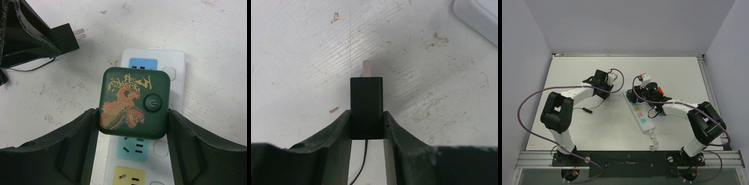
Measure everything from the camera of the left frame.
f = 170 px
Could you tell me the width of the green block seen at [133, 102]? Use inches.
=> I'd say 2.1 inches.
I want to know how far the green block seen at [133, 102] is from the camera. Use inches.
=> 5.2 inches, roughly.
